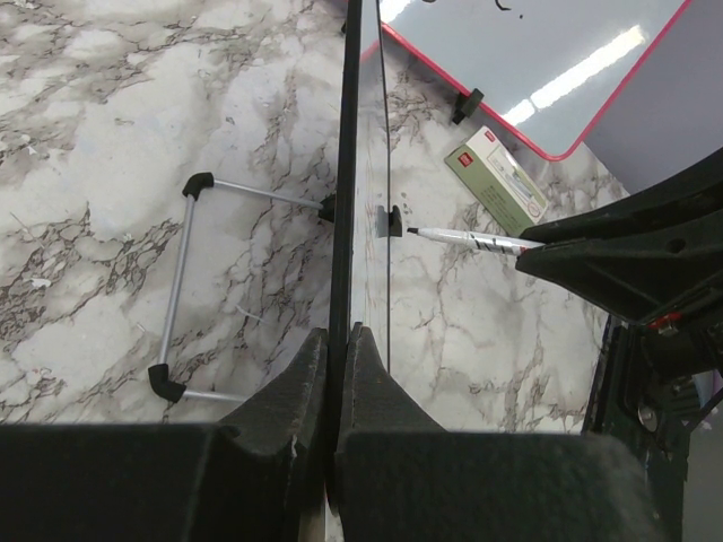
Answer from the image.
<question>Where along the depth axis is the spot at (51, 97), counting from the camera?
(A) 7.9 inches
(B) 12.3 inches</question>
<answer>B</answer>
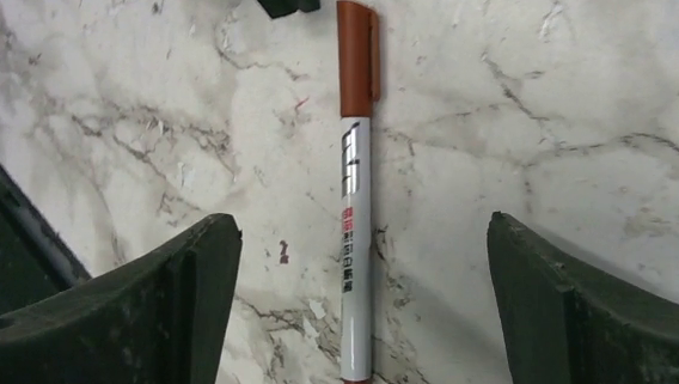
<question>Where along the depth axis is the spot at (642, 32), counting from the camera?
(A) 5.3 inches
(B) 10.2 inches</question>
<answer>A</answer>
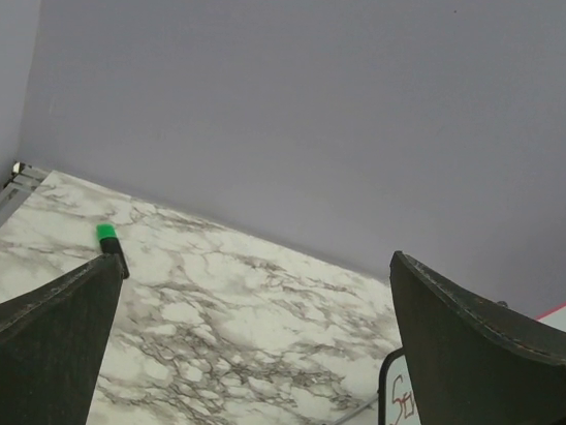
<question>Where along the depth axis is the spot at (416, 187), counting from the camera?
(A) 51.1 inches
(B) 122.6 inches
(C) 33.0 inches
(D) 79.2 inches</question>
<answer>C</answer>
